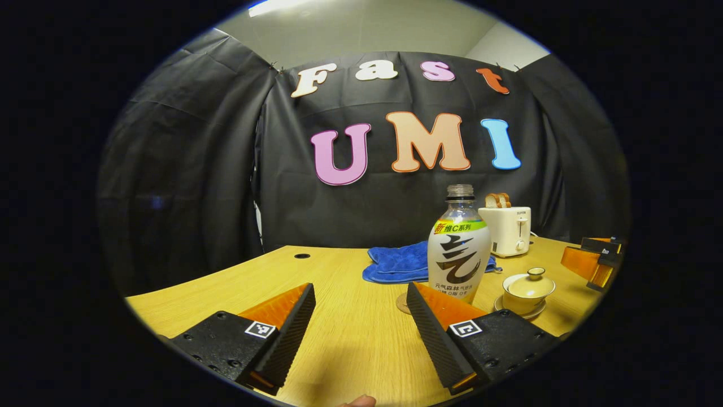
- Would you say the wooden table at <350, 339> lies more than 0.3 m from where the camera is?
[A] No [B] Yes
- A
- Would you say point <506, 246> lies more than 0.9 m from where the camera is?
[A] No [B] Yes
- A
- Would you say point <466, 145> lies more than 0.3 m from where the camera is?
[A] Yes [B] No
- A
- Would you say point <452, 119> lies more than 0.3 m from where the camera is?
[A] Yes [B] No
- A
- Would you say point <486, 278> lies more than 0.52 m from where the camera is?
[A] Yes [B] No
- B
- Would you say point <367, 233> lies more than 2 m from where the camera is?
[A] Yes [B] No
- B
